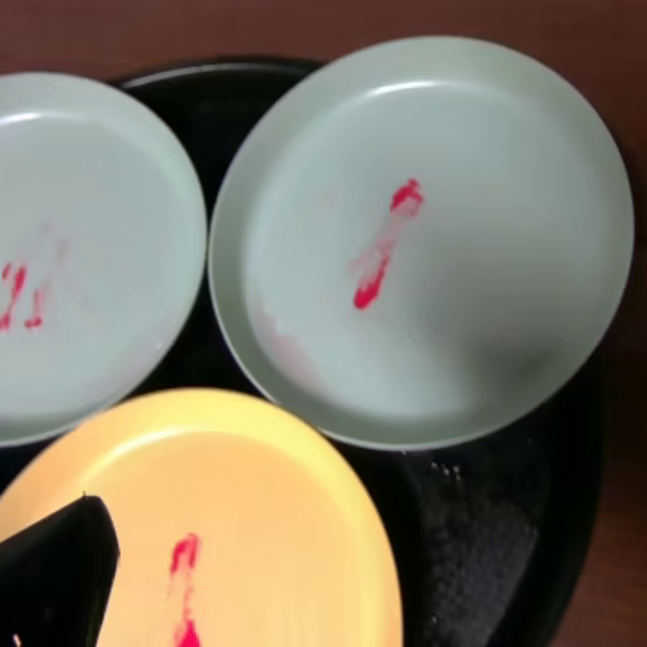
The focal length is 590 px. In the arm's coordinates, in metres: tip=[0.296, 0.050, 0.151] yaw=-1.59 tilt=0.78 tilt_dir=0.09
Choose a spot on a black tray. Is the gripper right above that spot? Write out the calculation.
Black tray: at (487, 504)
Going straight down, the gripper lands at: (425, 535)
Offset right in the picture ≈ 0.026 m
Offset up in the picture ≈ 0.012 m
Picture right, in the arm's axes = (cos(yaw), sin(yaw)) = (cos(-1.59), sin(-1.59)) = (-0.019, -1.000)
Picture up, in the arm's axes = (-sin(yaw), cos(yaw)) = (1.000, -0.019)
Move = offset right * picture right + offset up * picture up = 0.026 * (-0.019, -1.000) + 0.012 * (1.000, -0.019) = (0.012, -0.026) m
Goal = tip + move = (0.296, 0.050) + (0.012, -0.026) = (0.308, 0.024) m
Distance to move = sqrt(0.012^2 + (-0.026)^2) = 0.029 m
Lined up (within 0.02 m)? 0.029 >= 0.02, so no
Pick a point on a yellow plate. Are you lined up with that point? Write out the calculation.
Yellow plate: at (256, 563)
Going straight down, the gripper lands at: (425, 535)
Offset right in the picture ≈ -0.067 m
Offset up in the picture ≈ -0.011 m
Picture right, in the arm's axes = (cos(yaw), sin(yaw)) = (cos(-1.59), sin(-1.59)) = (-0.019, -1.000)
Picture up, in the arm's axes = (-sin(yaw), cos(yaw)) = (1.000, -0.019)
Move = offset right * picture right + offset up * picture up = -0.067 * (-0.019, -1.000) + (-0.011) * (1.000, -0.019) = (-0.010, 0.067) m
Goal = tip + move = (0.296, 0.050) + (-0.010, 0.067) = (0.286, 0.117) m
Distance to move = sqrt((-0.010)^2 + 0.067^2) = 0.068 m
Lined up (within 0.02 m)? 0.068 >= 0.02, so no
